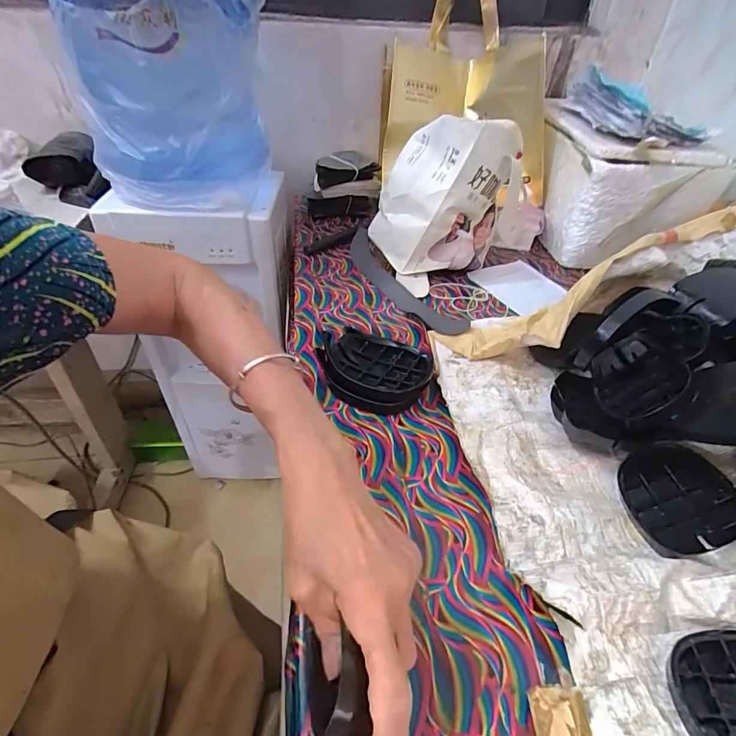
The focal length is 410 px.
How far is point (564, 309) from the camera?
21.33 inches

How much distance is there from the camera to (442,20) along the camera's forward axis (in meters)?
0.839

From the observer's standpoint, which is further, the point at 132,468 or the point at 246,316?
the point at 132,468

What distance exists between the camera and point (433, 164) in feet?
2.123

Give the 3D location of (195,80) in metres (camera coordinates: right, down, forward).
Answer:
(-0.241, -0.401, 0.578)

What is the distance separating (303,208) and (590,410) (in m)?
0.727

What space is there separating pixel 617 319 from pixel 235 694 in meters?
0.512

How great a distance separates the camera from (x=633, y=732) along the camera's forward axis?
28.6 centimetres

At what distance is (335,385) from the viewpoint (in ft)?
1.656

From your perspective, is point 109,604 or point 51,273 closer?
point 51,273

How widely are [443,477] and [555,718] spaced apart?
0.661ft

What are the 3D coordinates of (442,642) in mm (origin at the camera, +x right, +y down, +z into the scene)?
(58, 214, 324)

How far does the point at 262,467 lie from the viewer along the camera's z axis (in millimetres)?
1115

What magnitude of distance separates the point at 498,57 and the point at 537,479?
84.9 cm

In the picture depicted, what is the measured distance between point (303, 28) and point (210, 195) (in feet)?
1.538

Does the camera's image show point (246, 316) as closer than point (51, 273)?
No

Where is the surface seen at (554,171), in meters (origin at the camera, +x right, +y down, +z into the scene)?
(0.376, -0.396, 0.833)

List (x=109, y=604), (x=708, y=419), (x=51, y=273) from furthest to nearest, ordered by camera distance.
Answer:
(x=708, y=419) > (x=109, y=604) > (x=51, y=273)

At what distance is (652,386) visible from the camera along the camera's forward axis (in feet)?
1.429

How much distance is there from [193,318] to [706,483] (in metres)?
0.493

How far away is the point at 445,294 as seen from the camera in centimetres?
69.6

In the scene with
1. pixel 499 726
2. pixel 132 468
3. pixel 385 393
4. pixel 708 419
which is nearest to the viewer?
pixel 499 726

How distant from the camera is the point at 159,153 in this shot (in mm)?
581
